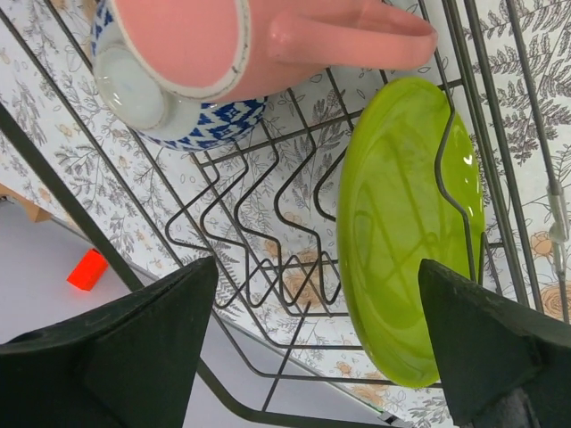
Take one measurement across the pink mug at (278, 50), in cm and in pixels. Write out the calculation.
Actual size ≈ 11.6 cm
Opposite edges: (130, 50), (434, 50)
Size in the image = 434 − 130 = 304 px
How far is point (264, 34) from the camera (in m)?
0.121
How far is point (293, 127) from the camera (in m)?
0.280
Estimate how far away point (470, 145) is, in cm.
22.0
